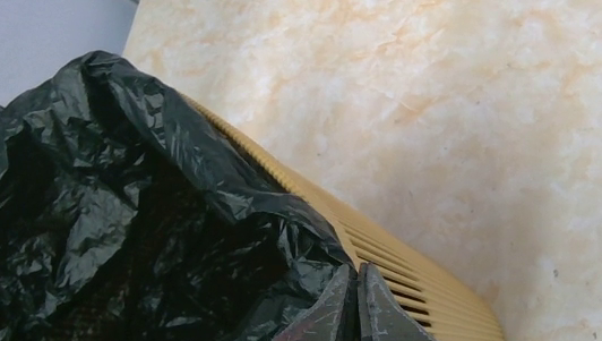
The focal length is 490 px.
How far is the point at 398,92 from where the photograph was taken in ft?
1.738

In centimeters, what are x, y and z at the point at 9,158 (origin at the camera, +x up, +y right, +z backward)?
(0.5, -13.9, -25.8)

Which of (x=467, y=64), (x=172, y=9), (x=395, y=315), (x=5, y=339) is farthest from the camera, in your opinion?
(x=172, y=9)

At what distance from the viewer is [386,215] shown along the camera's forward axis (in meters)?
0.490

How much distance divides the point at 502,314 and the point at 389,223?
0.142m

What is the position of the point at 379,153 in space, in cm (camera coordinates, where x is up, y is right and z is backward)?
(1.8, 8.5, -52.0)

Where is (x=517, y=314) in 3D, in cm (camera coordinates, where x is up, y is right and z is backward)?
(-12.1, 18.3, -38.5)

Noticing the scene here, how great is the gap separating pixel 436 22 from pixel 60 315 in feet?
1.449

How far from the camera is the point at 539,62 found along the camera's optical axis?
1.459 feet

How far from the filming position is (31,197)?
0.900 ft

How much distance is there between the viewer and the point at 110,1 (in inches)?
36.68

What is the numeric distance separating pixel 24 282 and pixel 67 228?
0.044 meters

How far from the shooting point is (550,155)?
411 millimetres

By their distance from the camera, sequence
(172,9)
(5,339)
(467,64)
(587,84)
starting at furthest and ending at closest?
(172,9), (467,64), (587,84), (5,339)

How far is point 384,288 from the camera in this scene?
4.58 inches

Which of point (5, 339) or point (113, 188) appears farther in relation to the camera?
point (5, 339)

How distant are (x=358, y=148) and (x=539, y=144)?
19.2 centimetres

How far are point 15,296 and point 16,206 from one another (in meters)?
0.069

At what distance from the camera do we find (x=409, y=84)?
0.525 metres

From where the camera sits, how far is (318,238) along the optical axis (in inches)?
6.45

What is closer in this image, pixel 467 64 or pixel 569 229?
pixel 569 229

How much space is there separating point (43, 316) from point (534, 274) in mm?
360

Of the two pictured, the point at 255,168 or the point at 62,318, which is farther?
the point at 62,318
